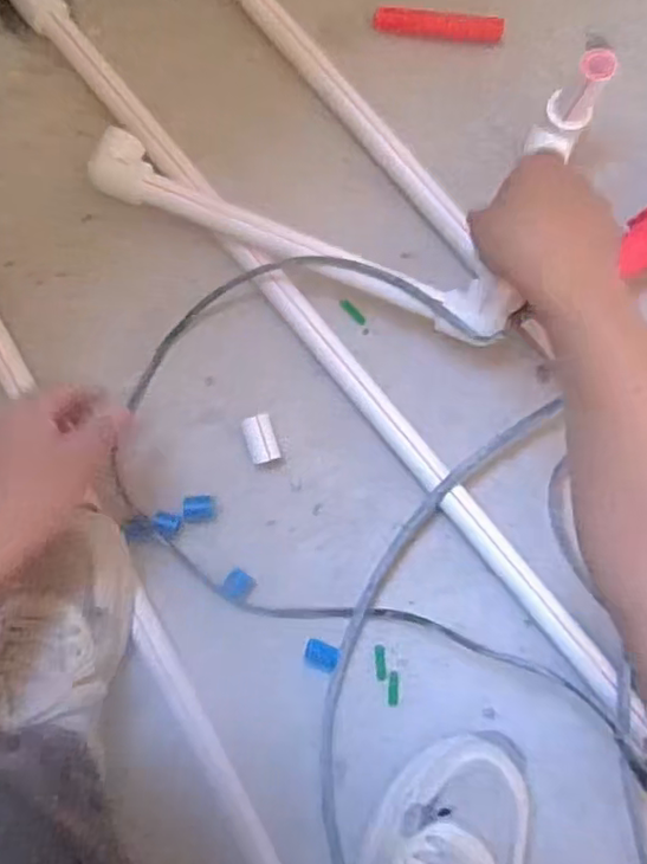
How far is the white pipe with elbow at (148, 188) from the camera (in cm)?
60.7
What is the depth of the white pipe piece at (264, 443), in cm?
61.2
